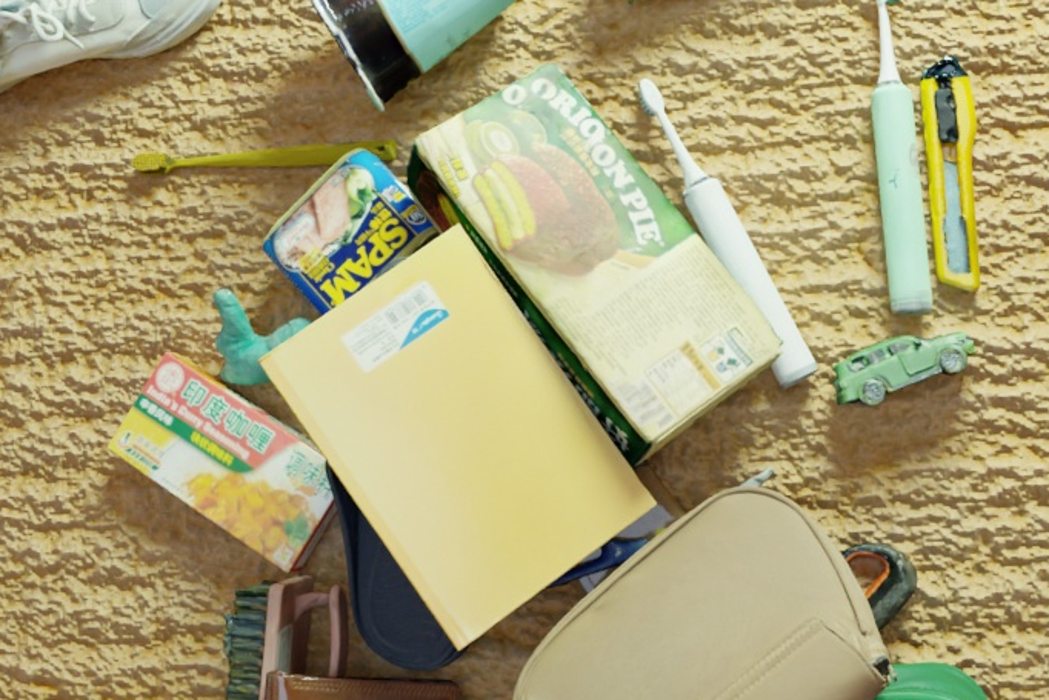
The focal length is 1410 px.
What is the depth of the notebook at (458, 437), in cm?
83.0
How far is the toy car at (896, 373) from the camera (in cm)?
86.8
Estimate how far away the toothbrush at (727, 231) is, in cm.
90.8
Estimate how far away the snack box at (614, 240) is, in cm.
87.9
